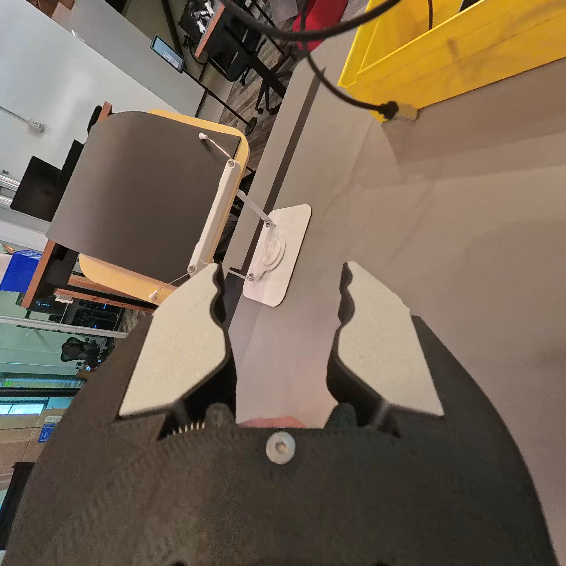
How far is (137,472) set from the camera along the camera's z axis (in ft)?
0.149

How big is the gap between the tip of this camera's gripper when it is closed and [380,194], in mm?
303

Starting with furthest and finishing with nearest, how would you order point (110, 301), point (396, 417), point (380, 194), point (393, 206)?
point (110, 301), point (380, 194), point (393, 206), point (396, 417)

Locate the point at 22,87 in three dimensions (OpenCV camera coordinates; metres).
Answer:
(-3.369, -2.534, 3.072)

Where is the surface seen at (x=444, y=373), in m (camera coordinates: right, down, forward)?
(0.046, 0.026, 0.068)

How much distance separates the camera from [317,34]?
16.7cm

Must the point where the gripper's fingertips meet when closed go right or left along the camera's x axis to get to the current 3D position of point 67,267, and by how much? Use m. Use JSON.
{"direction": "left", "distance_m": 1.246}

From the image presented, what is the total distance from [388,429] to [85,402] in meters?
0.078

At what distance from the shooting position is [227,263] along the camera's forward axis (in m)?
0.725

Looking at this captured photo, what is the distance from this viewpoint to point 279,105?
2523 millimetres

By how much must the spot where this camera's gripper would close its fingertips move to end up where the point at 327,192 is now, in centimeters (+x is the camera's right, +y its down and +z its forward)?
(8.8, -16.9, 32.7)

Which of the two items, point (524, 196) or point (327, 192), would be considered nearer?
point (524, 196)

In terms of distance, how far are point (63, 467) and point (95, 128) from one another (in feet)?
2.356

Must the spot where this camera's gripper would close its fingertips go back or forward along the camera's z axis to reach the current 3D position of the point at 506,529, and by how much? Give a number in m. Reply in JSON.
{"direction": "back", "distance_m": 0.101}

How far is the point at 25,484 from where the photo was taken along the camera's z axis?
78.3 cm

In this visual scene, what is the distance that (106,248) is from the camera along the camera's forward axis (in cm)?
42.2

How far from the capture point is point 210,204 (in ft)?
1.342

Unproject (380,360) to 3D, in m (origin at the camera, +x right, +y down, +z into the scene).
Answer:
(0.029, 0.023, 0.072)

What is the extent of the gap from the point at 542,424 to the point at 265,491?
10.38 inches

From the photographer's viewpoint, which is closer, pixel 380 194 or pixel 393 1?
pixel 393 1

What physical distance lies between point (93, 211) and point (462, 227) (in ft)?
1.941

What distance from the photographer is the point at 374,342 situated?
0.078 meters

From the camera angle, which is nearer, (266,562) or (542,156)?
(266,562)

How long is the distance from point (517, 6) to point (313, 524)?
399 mm

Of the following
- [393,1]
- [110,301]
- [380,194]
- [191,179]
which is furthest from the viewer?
[110,301]

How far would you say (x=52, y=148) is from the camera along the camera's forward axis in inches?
130.11

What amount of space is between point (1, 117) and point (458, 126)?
5034 millimetres
